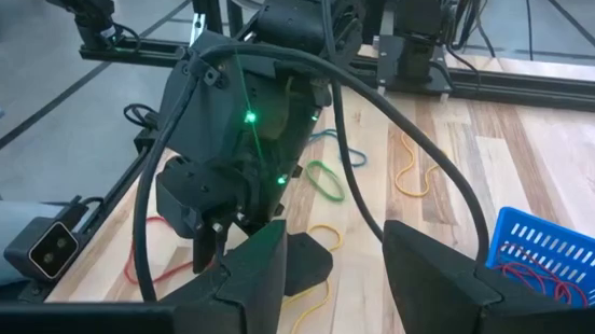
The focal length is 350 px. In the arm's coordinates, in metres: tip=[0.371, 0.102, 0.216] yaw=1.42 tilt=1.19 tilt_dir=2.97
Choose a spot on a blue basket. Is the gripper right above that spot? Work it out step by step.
Blue basket: pixel (590, 263)
Spot straight below the gripper: below the image
Gap right in the image ≈ 0.270 m
Gap up in the image ≈ 0.117 m
Image right, in the arm's axes = (cos(yaw), sin(yaw)) = (cos(1.42), sin(1.42)) = (0.150, 0.989)
Image up, in the arm's axes = (-sin(yaw), cos(yaw)) = (-0.989, 0.150)
Move = gap right × image right + gap up × image up = 0.270 × (0.150, 0.989) + 0.117 × (-0.989, 0.150) = (-0.075, 0.285) m
Goal = tip + move = (0.371, 0.102) + (-0.075, 0.285) = (0.296, 0.387) m
Length of the move = √((-0.075)² + 0.285²) = 0.295 m
Lined up (within 0.02 m)? 0.295 ≥ 0.02, so no
